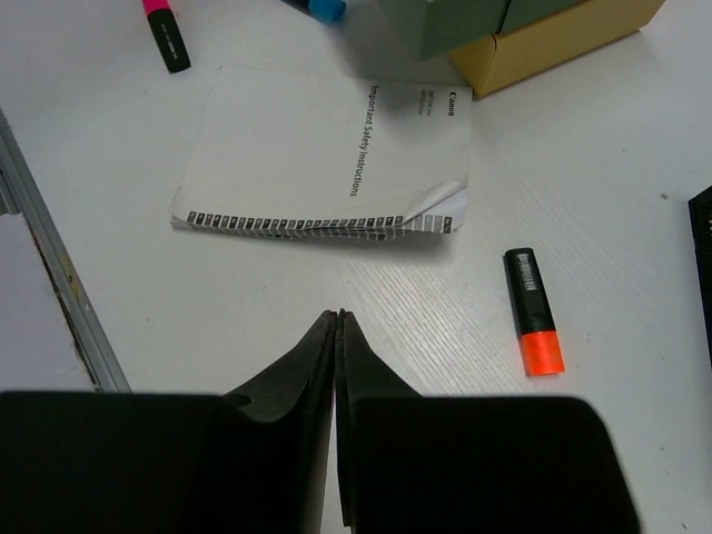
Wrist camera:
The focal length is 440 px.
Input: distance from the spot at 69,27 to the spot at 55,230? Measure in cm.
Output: 25 cm
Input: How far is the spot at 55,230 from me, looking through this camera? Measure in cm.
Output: 40 cm
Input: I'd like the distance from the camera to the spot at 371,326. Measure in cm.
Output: 36 cm
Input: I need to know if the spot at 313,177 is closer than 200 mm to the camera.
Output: No
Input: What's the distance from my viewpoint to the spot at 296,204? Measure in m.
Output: 0.38 m
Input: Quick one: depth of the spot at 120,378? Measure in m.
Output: 0.36 m
